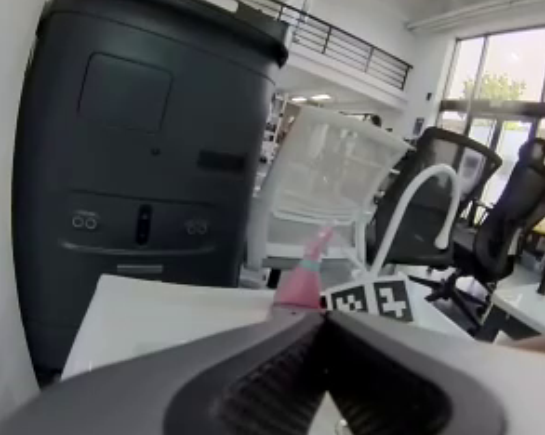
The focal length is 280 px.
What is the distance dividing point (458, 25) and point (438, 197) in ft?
19.55

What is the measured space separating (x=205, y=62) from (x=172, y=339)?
1.607ft

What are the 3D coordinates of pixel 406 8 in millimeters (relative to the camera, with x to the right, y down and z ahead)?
(2921, -4723, 4770)

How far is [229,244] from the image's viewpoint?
70.6 centimetres

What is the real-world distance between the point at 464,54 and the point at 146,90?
6.64 metres

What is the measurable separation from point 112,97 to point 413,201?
1.07m

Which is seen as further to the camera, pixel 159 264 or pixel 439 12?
pixel 439 12

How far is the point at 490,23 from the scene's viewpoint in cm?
355.2

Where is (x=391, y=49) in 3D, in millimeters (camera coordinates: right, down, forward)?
(2672, -3869, 5314)

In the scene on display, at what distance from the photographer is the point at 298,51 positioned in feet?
16.18

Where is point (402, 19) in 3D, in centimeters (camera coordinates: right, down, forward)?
(292.4, -459.0, 502.9)

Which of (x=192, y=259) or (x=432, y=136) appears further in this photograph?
(x=432, y=136)

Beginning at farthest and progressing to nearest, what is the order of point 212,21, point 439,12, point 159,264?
point 439,12 → point 159,264 → point 212,21

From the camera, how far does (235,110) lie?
57.9 cm

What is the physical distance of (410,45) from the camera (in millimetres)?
5351

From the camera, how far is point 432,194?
40.24 inches

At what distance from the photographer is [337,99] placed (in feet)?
19.45

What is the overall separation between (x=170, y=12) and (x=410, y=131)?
6399 millimetres

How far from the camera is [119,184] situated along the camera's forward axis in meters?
0.52

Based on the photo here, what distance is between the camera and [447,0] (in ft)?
13.32

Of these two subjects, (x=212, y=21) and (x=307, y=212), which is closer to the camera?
(x=212, y=21)

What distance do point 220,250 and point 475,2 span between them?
625.3 cm

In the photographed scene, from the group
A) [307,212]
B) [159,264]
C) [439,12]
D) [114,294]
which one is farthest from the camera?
[439,12]
